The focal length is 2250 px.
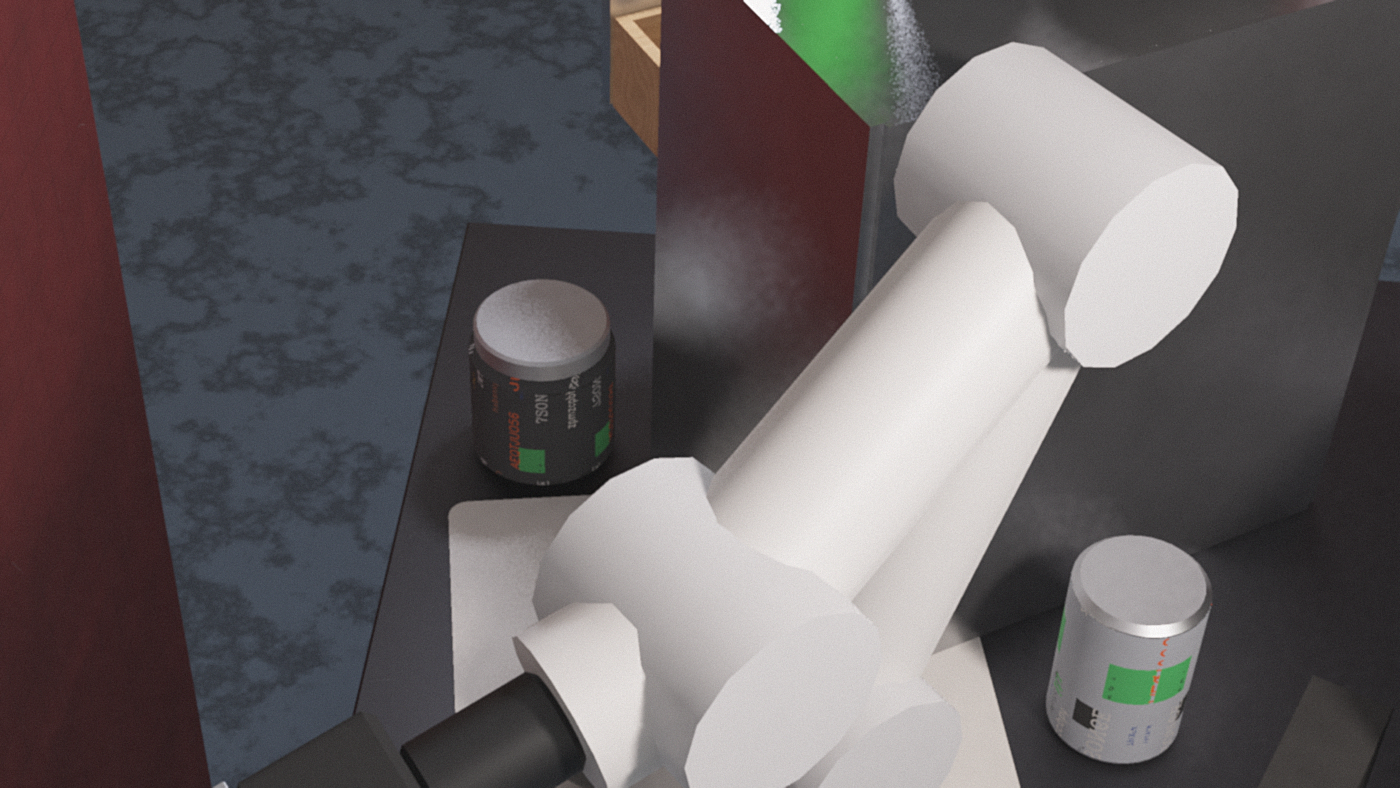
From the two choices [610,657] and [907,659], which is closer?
[610,657]

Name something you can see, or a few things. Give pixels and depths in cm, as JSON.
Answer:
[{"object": "jar", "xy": [542, 382], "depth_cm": 132.8}]

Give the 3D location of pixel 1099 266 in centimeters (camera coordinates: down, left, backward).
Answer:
(-5.2, -16.2, -91.5)

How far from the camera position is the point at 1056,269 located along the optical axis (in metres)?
0.917

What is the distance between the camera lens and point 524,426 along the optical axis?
134.5 cm

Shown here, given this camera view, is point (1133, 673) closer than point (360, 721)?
No

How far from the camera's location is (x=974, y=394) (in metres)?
0.924

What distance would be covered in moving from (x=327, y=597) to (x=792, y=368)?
3.890 ft

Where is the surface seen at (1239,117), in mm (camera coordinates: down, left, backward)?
(-138, -269, -1124)

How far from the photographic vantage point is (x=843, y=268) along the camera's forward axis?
1.074 meters

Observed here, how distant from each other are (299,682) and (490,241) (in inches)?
29.47

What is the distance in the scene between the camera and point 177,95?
2900 millimetres

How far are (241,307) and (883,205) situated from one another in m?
1.661

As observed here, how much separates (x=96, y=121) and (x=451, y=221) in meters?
0.502

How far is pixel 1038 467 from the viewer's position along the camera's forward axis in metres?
1.225

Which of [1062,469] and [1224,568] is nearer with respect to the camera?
[1062,469]

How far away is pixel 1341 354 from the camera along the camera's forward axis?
130.1cm

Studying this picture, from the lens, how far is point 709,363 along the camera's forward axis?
1.258 meters
